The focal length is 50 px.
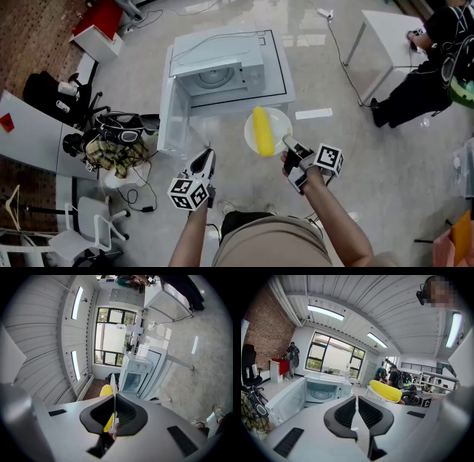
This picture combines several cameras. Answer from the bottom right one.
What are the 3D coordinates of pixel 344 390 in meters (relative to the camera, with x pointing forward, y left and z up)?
(0.504, 0.122, -0.211)

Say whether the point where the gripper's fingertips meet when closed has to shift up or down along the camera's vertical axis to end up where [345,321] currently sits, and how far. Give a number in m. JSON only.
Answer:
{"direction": "up", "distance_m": 1.985}

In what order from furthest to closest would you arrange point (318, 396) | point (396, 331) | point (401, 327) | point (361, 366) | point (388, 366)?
1. point (388, 366)
2. point (361, 366)
3. point (396, 331)
4. point (401, 327)
5. point (318, 396)

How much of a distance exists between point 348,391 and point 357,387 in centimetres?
305.7

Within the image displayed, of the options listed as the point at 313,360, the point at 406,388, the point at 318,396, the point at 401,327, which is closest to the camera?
the point at 406,388

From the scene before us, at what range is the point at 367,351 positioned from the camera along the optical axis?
3839 mm

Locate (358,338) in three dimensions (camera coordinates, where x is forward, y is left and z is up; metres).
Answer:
(2.992, -0.094, 1.801)

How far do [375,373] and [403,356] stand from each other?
8.053 feet

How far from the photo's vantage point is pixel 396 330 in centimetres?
150.7

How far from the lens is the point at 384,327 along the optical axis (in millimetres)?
1601

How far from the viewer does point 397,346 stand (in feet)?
7.79

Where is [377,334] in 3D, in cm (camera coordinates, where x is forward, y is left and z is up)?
(215.2, -90.3, 155.3)

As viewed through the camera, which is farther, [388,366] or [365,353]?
[388,366]

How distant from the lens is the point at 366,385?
3851 millimetres

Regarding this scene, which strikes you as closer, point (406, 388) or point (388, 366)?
point (406, 388)

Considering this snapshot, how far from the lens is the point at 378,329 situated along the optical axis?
1.61 meters

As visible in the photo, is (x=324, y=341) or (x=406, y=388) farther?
(x=324, y=341)

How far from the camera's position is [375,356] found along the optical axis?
4243mm

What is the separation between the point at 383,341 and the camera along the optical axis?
253.0cm

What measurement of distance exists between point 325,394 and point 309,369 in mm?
3105

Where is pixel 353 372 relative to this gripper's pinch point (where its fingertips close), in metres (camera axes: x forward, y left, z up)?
(3.890, 0.264, -0.242)

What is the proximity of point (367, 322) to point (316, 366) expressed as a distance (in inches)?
128.08

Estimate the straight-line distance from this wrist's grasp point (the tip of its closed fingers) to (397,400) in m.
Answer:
0.16

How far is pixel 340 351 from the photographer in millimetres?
3276

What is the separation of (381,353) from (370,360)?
1087 mm

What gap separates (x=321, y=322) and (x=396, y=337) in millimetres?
3571

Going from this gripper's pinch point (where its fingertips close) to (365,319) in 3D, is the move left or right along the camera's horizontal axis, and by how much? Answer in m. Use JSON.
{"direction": "right", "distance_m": 0.259}
